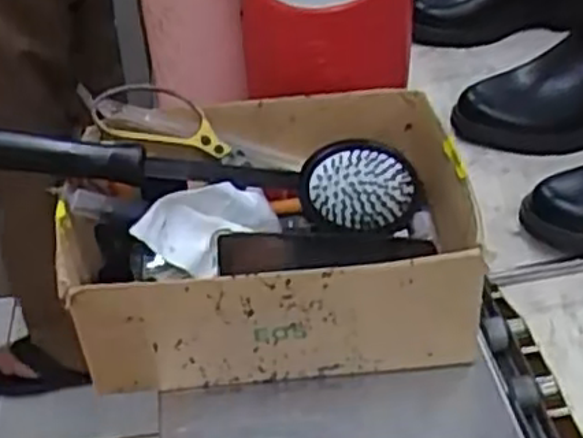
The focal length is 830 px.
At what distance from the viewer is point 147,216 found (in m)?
0.552

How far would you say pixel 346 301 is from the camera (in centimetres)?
52.7

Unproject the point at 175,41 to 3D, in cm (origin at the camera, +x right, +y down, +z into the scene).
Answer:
(-10.7, -16.4, 75.8)

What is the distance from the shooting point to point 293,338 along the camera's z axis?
547 mm

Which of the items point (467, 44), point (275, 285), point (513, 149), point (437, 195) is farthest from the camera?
point (467, 44)

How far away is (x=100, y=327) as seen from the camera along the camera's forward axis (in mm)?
532

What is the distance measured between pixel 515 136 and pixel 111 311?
0.457 m

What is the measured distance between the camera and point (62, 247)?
559 mm

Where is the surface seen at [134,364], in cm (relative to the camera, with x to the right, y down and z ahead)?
(-10.4, 9.7, 55.5)

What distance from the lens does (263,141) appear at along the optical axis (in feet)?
2.265

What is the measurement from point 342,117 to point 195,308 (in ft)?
0.745

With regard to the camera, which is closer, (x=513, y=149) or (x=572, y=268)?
(x=572, y=268)

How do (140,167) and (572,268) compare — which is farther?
(572,268)

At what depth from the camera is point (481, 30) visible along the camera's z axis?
3.118 ft

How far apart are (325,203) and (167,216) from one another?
0.389 feet

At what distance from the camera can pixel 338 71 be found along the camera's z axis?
687 millimetres

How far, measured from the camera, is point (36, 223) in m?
1.573

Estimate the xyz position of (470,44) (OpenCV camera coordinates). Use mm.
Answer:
(205, -201, 958)

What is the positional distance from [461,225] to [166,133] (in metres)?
0.236

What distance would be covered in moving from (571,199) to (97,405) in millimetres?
958

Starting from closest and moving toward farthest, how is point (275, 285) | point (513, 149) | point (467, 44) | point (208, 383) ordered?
point (275, 285) → point (208, 383) → point (513, 149) → point (467, 44)

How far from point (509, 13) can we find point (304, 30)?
374 mm
